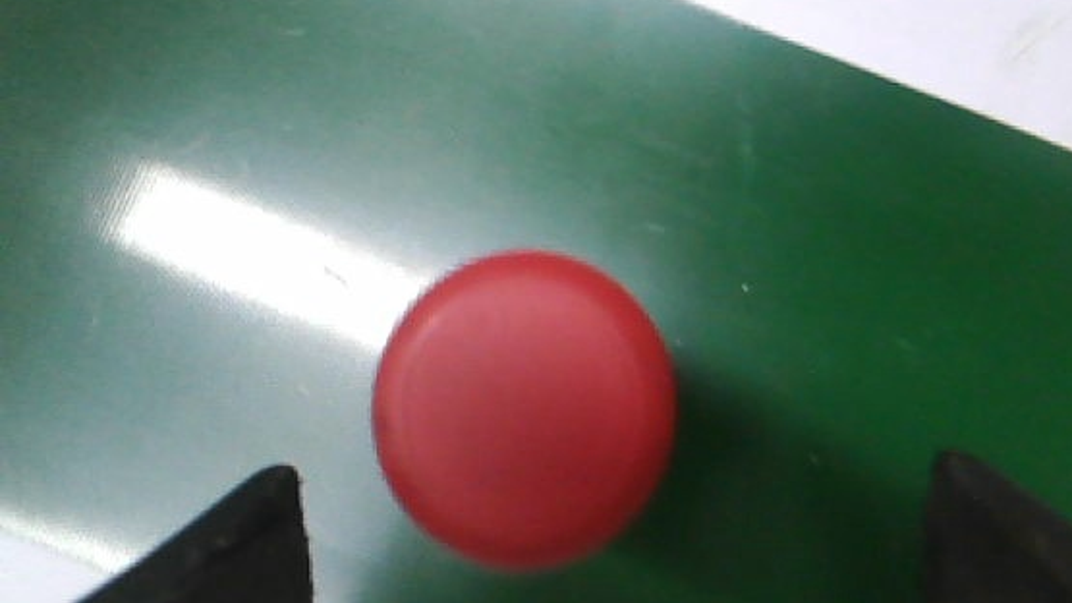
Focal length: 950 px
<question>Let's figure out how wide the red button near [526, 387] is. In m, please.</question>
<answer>Probably around 0.040 metres.</answer>
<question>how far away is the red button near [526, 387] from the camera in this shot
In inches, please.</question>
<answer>About 4.8 inches from the camera.</answer>
